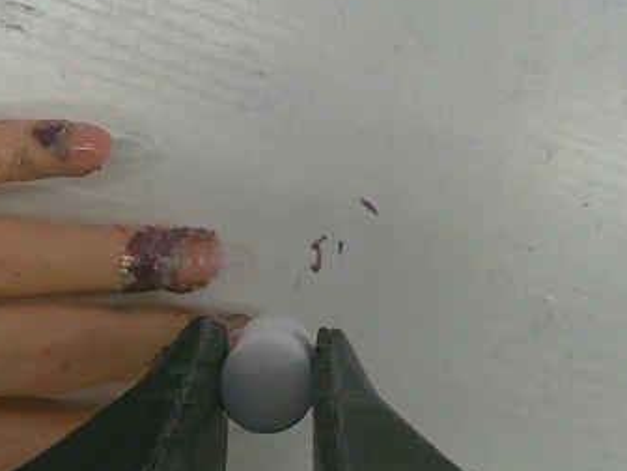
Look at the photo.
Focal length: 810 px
[request] Distance, the surface at (140, 14) to the surface at (71, 421)? Report lengths in mm.
[reply] I get 85 millimetres.
[request] Please verify whether the lens is less than 83 millimetres from the surface at (56, 376).
[reply] no
[request] Order the surface at (140, 14) and the surface at (596, 385) by distance to the camera: which is closest?
[reply] The surface at (140, 14), by the look of it.
